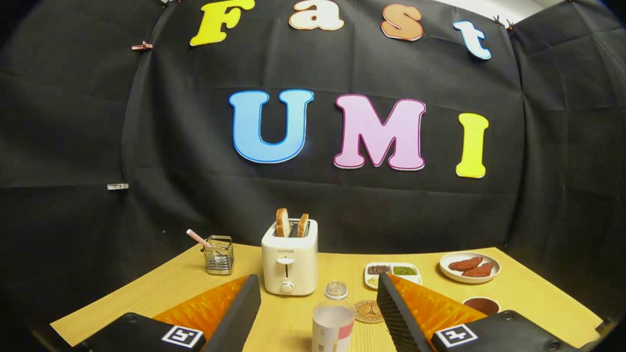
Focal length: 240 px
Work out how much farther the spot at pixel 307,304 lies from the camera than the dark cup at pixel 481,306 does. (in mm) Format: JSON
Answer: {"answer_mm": 176}
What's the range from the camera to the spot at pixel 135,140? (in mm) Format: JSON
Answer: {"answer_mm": 833}
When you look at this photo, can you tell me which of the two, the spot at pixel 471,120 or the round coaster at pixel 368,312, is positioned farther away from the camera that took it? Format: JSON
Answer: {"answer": "spot at pixel 471,120"}
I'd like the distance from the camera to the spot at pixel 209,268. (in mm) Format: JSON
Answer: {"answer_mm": 568}
